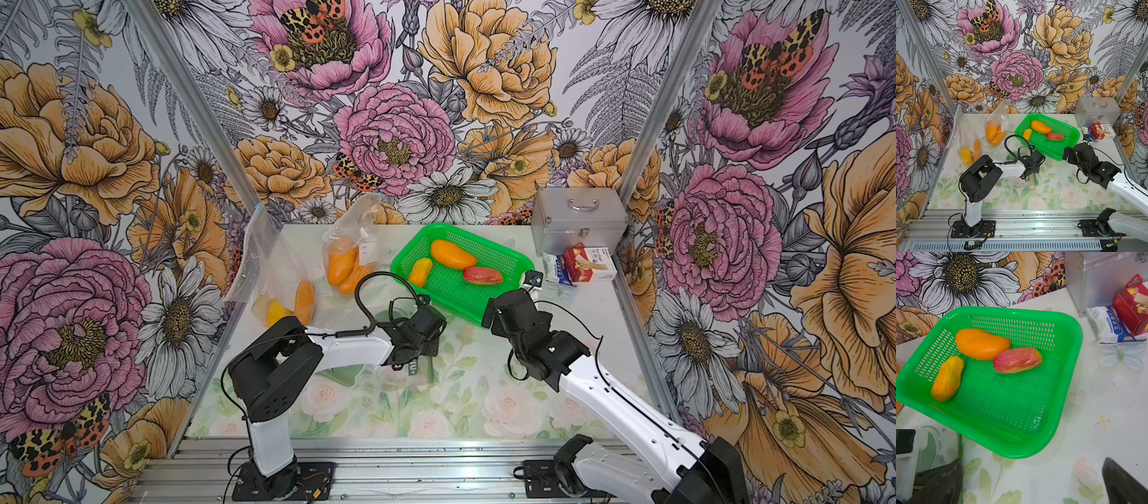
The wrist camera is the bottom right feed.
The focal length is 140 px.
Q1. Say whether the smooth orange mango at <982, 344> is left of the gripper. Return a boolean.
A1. True

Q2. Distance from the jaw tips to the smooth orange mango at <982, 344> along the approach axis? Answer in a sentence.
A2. Counting only the direction the gripper points, the smooth orange mango at <982, 344> is ahead of the jaw tips by 29 cm.

